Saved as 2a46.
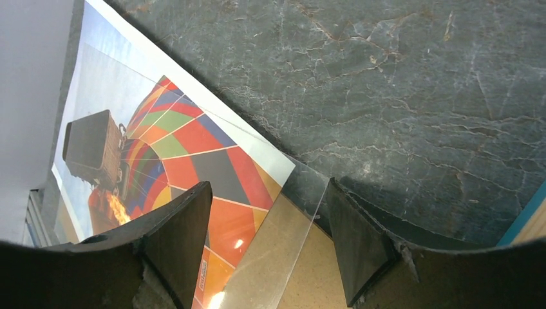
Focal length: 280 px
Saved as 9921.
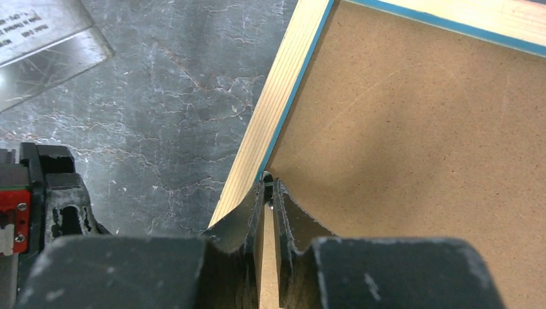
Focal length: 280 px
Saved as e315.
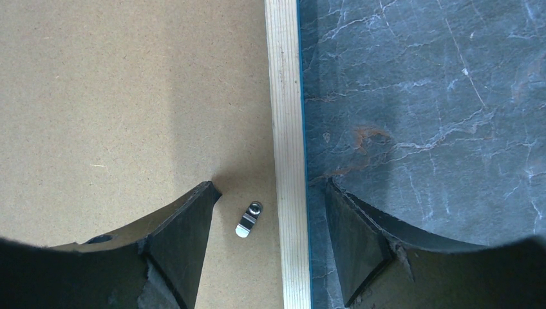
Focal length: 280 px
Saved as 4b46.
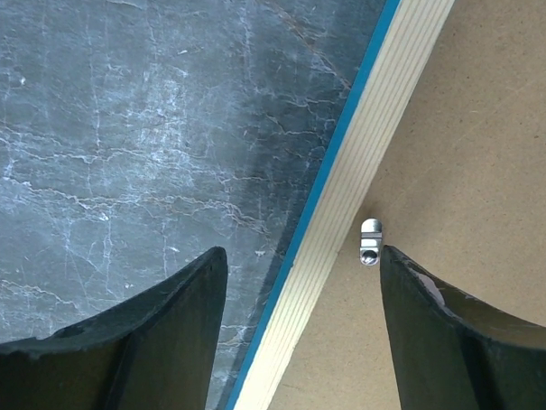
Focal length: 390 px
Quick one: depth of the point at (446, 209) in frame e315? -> Looking through the camera, the point at (446, 209) in frame e315 is about 0.145 meters away.
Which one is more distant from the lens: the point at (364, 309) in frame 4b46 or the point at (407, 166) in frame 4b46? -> Of the point at (364, 309) in frame 4b46 and the point at (407, 166) in frame 4b46, the camera is farther from the point at (364, 309) in frame 4b46.
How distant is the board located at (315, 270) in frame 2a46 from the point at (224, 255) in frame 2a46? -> Measured in 3D, the distance from the point at (224, 255) in frame 2a46 to the board located at (315, 270) in frame 2a46 is 0.074 meters.
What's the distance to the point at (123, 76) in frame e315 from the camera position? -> The distance from the camera to the point at (123, 76) in frame e315 comes out to 0.156 meters.
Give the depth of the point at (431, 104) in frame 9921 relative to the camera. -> The z-distance from the camera to the point at (431, 104) in frame 9921 is 0.133 meters.
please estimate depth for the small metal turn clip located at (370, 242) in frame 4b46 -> Along the camera's viewing axis, the small metal turn clip located at (370, 242) in frame 4b46 is 0.149 meters out.
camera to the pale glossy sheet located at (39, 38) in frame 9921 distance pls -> The pale glossy sheet located at (39, 38) in frame 9921 sits 0.072 meters from the camera.
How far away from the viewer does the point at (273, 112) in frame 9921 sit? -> The camera sees the point at (273, 112) in frame 9921 at a depth of 0.158 meters.
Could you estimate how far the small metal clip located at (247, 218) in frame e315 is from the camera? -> The small metal clip located at (247, 218) in frame e315 lies at roughly 0.159 meters from the camera.
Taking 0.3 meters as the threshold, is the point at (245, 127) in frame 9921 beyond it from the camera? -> no
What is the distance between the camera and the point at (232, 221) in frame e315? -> The photo places the point at (232, 221) in frame e315 at a depth of 0.161 meters.
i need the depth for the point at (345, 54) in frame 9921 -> The range from the camera to the point at (345, 54) in frame 9921 is 0.144 meters.
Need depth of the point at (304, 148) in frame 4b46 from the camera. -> The camera sees the point at (304, 148) in frame 4b46 at a depth of 0.146 meters.
